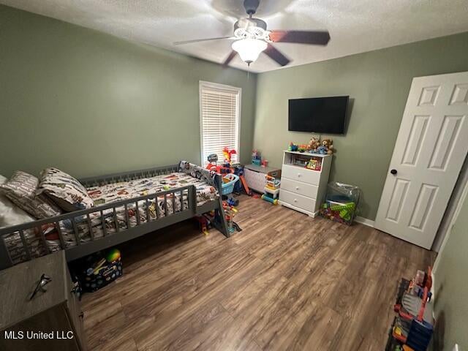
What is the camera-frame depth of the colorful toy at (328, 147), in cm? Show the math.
Opposite edges: (328, 138), (328, 154)
Real span parallel to the image plane ~ 25.9 cm
Span in the image = 154 - 138 = 16 px
Focal length ~ 180 px
Distance = focal length * real span / span in the image = 180 * 25.9 / 16 = 291.4 cm
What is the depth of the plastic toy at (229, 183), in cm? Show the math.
Opposite edges: (229, 173), (229, 194)
Real span parallel to the image plane ~ 34.6 cm
Span in the image = 194 - 173 = 21 px
Distance = focal length * real span / span in the image = 180 * 34.6 / 21 = 296.6 cm
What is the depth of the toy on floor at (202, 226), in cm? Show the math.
Opposite edges: (199, 215), (207, 234)
Real span parallel to the image plane ~ 28.2 cm
Span in the image = sqrt((207 - 199)**2 + (234 - 215)**2) = 21 px
Distance = focal length * real span / span in the image = 180 * 28.2 / 21 = 241.7 cm
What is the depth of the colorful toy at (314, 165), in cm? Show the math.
Opposite edges: (306, 163), (321, 165)
Real span parallel to the image plane ~ 24.0 cm
Span in the image = sqrt((321 - 306)**2 + (165 - 163)**2) = 15 px
Distance = focal length * real span / span in the image = 180 * 24.0 / 15 = 288.0 cm
